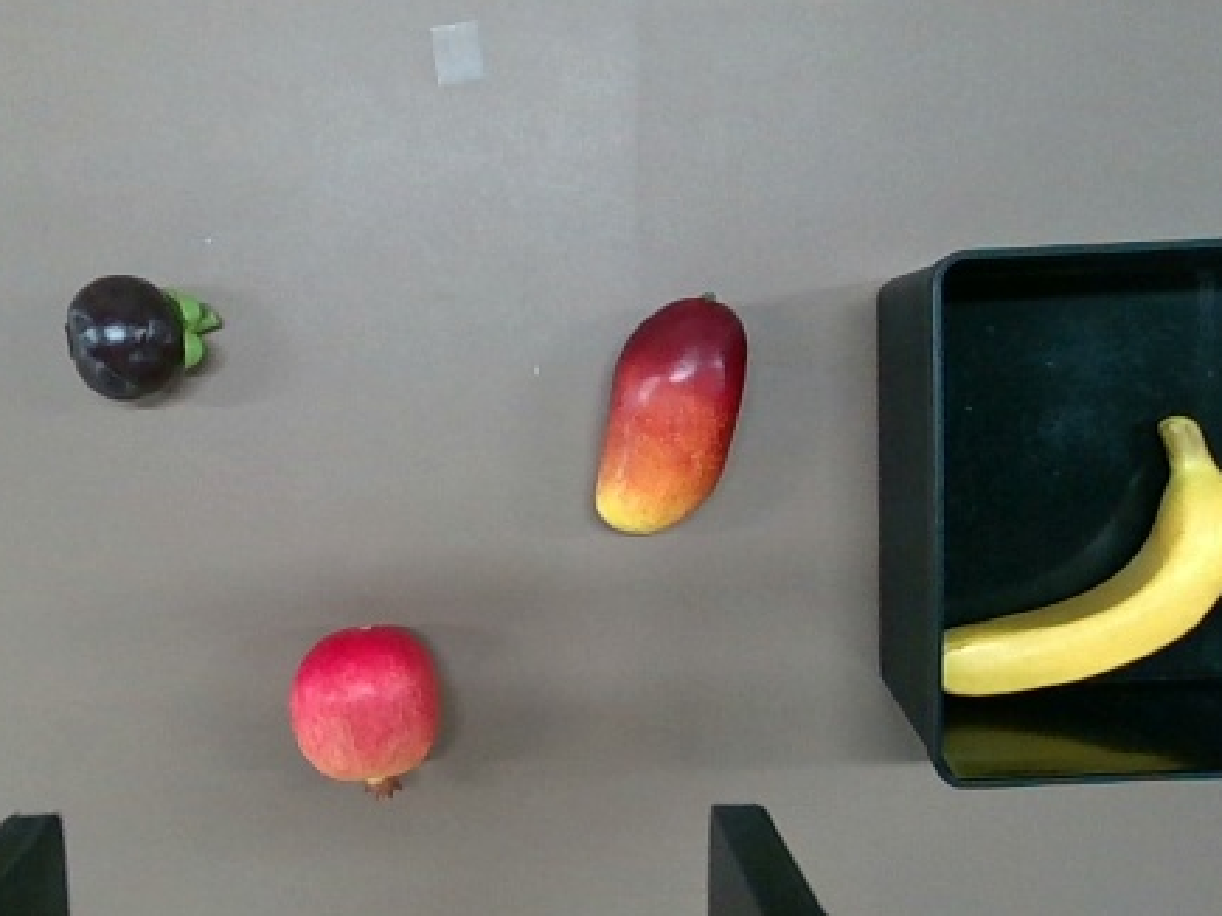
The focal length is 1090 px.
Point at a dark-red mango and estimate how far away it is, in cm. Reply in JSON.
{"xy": [672, 417], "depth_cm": 52.1}
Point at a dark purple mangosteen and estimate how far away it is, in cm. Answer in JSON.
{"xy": [127, 335], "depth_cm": 52.1}
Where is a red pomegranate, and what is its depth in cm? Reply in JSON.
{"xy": [366, 706], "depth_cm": 53.1}
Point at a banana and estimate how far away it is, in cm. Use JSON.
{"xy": [1116, 613], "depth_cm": 54.2}
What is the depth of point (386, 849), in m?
0.607
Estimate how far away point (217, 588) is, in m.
0.593
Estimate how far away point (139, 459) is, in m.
0.586
